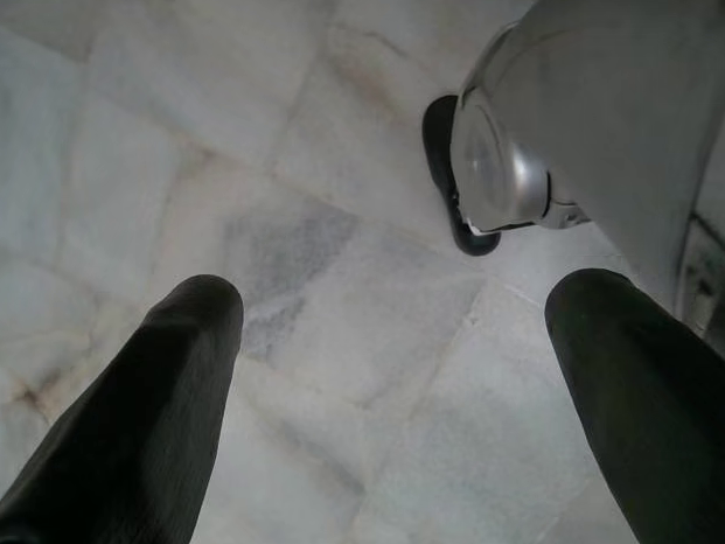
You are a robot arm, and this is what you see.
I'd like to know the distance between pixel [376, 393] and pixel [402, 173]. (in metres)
0.287 metres
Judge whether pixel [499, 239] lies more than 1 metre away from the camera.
No
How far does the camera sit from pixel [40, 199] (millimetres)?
638 millimetres
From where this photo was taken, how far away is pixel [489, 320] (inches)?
23.3 inches
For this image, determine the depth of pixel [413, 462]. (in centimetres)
64.3 centimetres
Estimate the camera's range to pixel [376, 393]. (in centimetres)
63.0 centimetres
